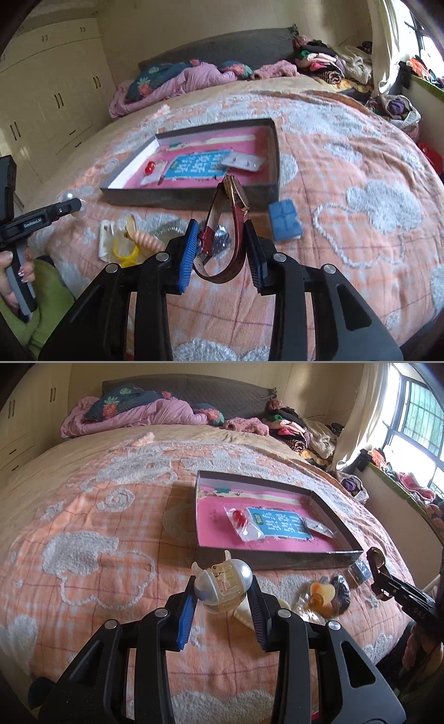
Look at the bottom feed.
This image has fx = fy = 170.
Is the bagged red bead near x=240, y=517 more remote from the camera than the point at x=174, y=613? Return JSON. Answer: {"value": true}
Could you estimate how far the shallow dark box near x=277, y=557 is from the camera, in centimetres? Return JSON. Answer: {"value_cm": 20.4}
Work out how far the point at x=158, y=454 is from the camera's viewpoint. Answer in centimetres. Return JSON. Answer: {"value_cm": 48.2}
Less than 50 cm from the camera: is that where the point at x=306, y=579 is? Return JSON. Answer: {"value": true}
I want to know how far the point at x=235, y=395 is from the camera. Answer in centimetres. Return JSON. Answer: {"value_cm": 143.7}
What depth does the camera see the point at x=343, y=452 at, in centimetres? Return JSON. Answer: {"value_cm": 125.7}
